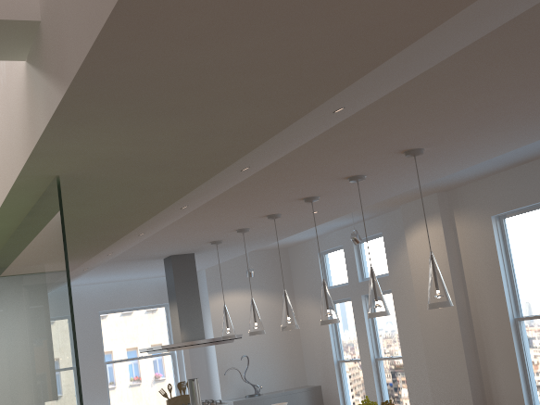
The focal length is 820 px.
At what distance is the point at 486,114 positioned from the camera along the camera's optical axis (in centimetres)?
442

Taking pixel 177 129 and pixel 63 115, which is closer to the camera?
pixel 63 115

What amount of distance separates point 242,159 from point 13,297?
1869 millimetres

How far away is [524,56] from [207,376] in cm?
890

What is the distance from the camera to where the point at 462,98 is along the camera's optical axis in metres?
4.01

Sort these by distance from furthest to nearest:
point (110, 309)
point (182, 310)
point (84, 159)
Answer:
point (110, 309), point (182, 310), point (84, 159)

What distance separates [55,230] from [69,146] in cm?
61

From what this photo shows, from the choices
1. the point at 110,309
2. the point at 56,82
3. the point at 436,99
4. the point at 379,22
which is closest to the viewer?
the point at 379,22

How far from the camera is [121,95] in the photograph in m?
2.39

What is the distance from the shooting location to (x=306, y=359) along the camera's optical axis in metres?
11.6

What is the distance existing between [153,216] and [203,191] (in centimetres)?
35

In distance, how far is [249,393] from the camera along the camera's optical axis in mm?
11282

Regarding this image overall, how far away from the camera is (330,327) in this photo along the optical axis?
11.0 meters

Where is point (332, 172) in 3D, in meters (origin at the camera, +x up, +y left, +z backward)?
(0.20, -0.42, -5.49)

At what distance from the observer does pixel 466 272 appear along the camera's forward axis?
27.1 ft

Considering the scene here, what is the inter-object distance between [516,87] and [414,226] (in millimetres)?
4947

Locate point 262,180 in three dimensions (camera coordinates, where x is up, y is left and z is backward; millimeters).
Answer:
(146, 48, -5404)

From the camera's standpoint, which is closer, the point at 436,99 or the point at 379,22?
the point at 379,22

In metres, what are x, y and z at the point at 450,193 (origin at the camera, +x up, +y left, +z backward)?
(0.10, -1.86, -8.41)

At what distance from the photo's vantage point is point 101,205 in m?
4.05

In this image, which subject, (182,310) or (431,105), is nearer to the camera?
(431,105)

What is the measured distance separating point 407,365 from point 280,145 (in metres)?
6.10

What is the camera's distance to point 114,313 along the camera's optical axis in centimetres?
1145
